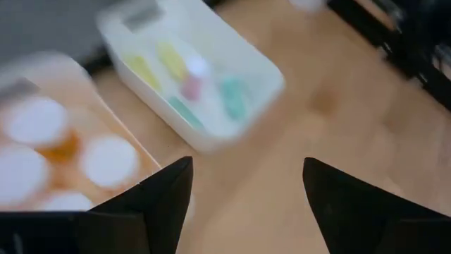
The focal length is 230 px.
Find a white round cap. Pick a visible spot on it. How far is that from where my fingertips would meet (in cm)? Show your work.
Where the fingertips would meet: at (248, 169), depth ≈ 11.0 cm
White round cap: at (110, 158), depth ≈ 18.6 cm
Ahead = object depth - fingertip depth = 18.6 - 11.0 = 7.6 cm
Right of the fingertips ≈ -10.6 cm
Down from the fingertips ≈ 0.4 cm
Straight-line distance = √(ahead² + right² + down²) = √(7.6² + (-10.6)² + 0.4²) = 13.0 cm
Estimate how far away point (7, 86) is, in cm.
20.5
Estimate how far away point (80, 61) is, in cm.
29.1
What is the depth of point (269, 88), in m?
0.305
